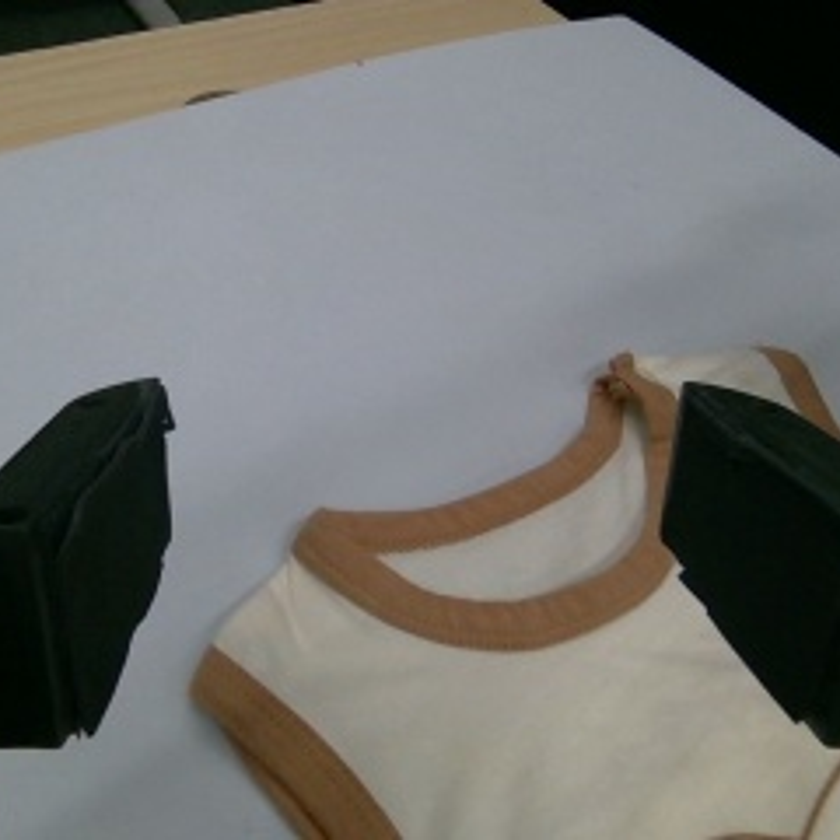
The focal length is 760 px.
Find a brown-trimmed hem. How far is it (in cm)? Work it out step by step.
Position in the image: (320, 796)
Endpoints: (261, 778), (315, 733)
Size in the image = √((315 - 261)² + (778 - 733)²) = 70 px
True size ≈ 1.5 cm
Depth = focal length × true size / size in the image = 760 × 1.5 / 70 = 16.3 cm
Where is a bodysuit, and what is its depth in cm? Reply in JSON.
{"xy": [474, 680], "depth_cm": 18.6}
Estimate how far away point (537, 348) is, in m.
0.259
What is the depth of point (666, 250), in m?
0.305
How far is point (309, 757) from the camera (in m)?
0.166
